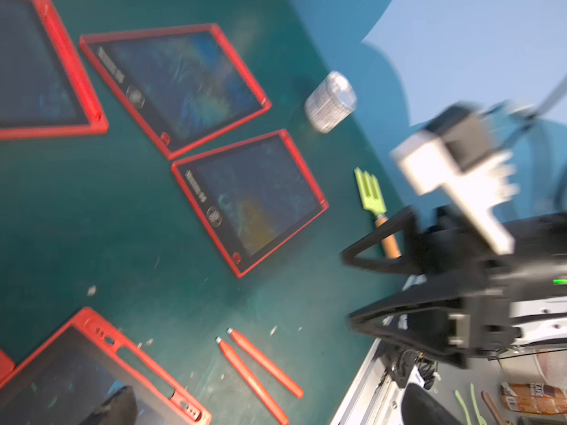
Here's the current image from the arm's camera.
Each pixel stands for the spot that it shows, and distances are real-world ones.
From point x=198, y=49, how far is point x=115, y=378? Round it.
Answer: about 0.39m
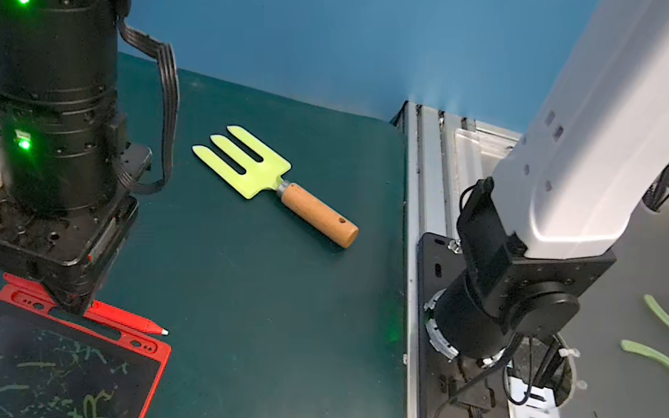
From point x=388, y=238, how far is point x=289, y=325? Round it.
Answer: about 0.14m
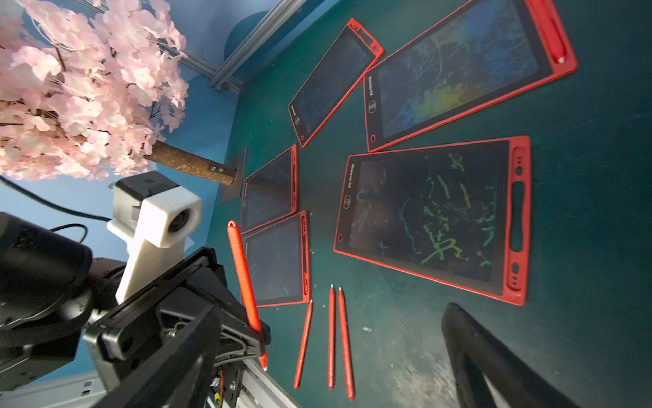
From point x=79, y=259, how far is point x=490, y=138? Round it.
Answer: about 0.39m
